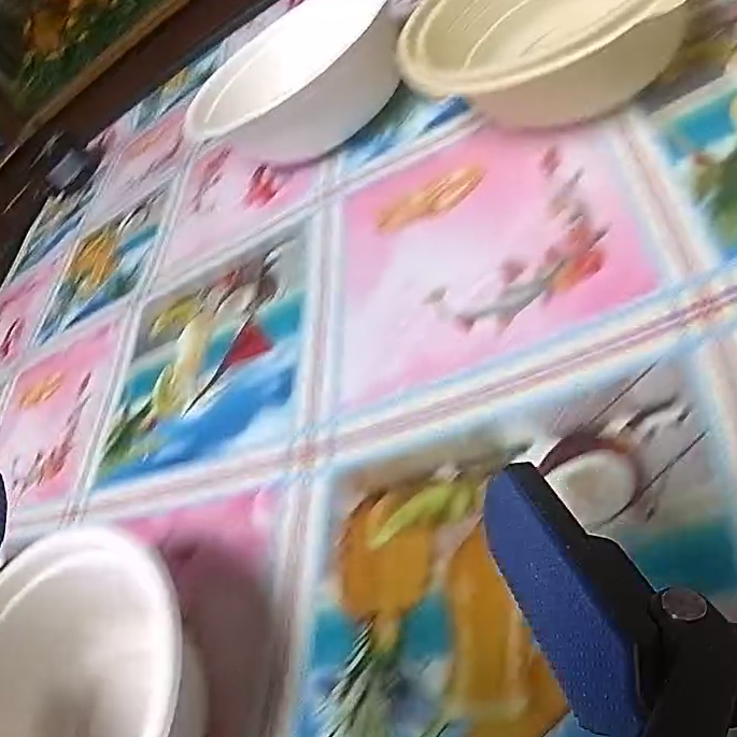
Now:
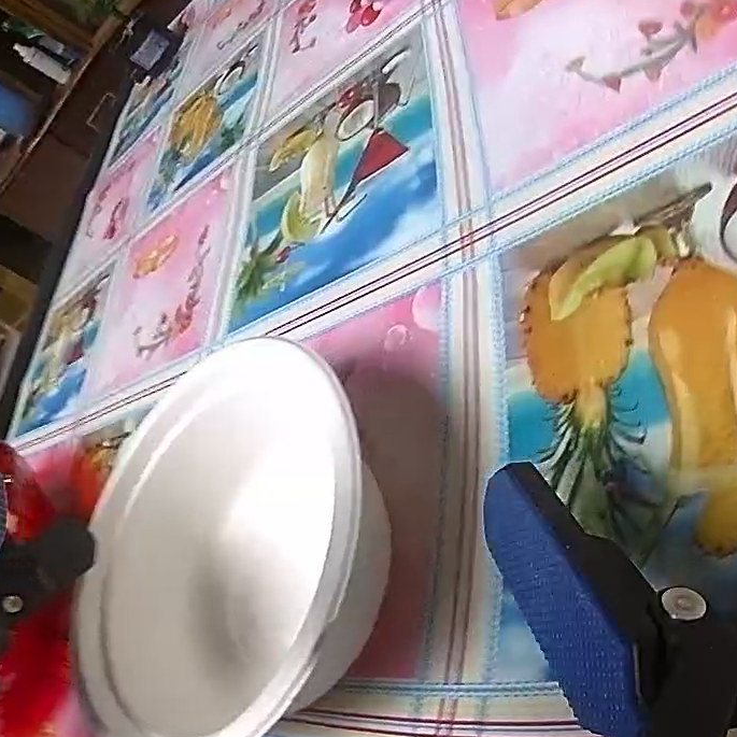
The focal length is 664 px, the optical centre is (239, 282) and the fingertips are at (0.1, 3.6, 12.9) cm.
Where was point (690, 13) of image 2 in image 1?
[553, 261]
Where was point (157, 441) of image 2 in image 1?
[16, 588]
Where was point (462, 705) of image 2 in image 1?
out of view
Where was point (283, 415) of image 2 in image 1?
[125, 589]
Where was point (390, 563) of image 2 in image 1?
[204, 731]
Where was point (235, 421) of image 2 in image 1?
[83, 585]
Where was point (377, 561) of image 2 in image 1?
[192, 729]
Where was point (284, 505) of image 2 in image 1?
[120, 667]
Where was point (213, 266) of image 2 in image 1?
[89, 417]
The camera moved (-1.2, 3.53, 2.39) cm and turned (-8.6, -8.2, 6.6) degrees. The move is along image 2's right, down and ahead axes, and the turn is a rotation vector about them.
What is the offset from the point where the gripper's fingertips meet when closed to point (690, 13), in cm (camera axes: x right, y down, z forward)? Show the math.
In image 1: (553, 261)
Lens distortion: too large to triangulate
Depth by eye ≈ 16.4 cm
Right of the camera ≈ 14.5 cm
Down from the camera ≈ -8.7 cm
From the fingertips = (right, down, depth) - fingertips = (14.5, -8.7, 16.4) - (0.1, 3.6, 12.9) = (14.4, -12.3, 3.5) cm
Between the fingers? no
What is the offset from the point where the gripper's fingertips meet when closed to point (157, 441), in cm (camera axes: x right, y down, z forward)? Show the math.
In image 1: (16, 588)
Lens distortion: too large to triangulate
Depth by eye ≈ 22.7 cm
Right of the camera ≈ -2.9 cm
Down from the camera ≈ 5.6 cm
From the fingertips = (right, down, depth) - fingertips = (-2.9, 5.6, 22.7) - (0.1, 3.6, 12.9) = (-3.0, 2.0, 9.8) cm
Between the fingers? no
